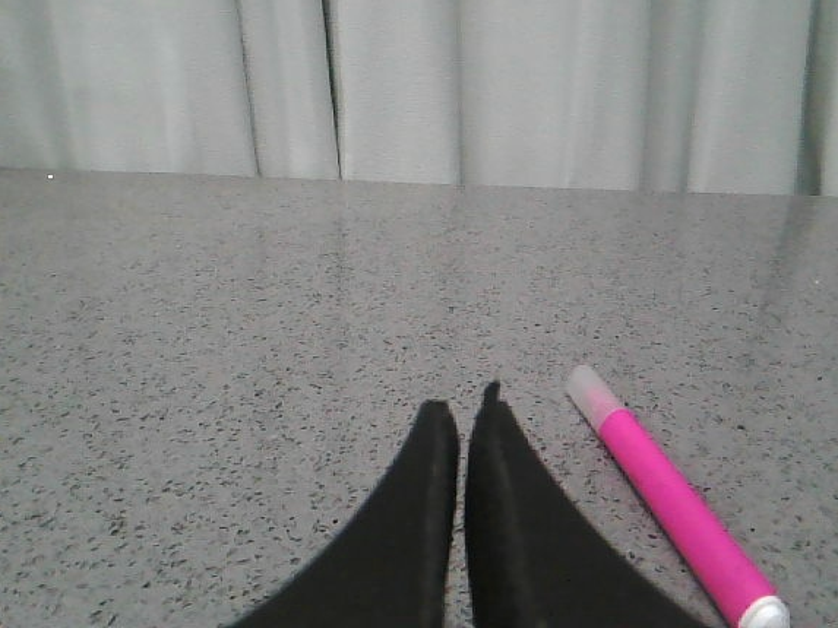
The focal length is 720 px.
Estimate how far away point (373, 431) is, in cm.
29.2
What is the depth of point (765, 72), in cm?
58.9
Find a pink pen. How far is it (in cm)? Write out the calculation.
Position in the image: (672, 501)
Endpoints: (654, 518), (693, 490)
Size in pixels = sqrt((693 - 654)^2 + (518 - 490)^2) = 48 px
Physical size ≈ 1.6 cm
Distance = focal length * physical size / size in pixels = 720 * 1.6 / 48 = 24.0 cm
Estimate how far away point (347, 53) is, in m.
0.585
